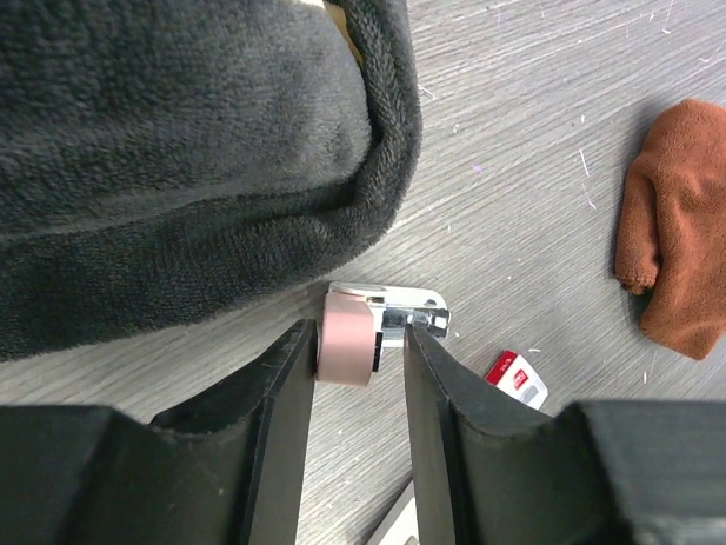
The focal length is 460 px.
**Question:** How far is the blanket at (166,148) from me, looking through this camera (meters)? Round it. Digits only.
**Answer:** 0.08

**Question:** Between the spot at pixel (299,18) and the stapler at (347,336), which is nearer the lens?
**Answer:** spot at pixel (299,18)

**Question:** I want to know how far the spot at pixel (638,15) is from the camera. I need it in meters. Round it. Digits only.
**Answer:** 0.28

**Question:** What's the range from the camera to the spot at pixel (193,349) (meters)? Round it. Digits only.
**Answer:** 0.18

**Question:** Let me know the depth of the spot at pixel (681,22). I need it in meters. Round it. Digits only.
**Answer:** 0.30

**Question:** Which would the camera see as farther away: the spot at pixel (392,390) or the spot at pixel (285,279)?
**Answer:** spot at pixel (392,390)

**Question:** How far away does the spot at pixel (610,66) sit from the point where this was shot (meters)? Round it. Digits only.
**Answer:** 0.27

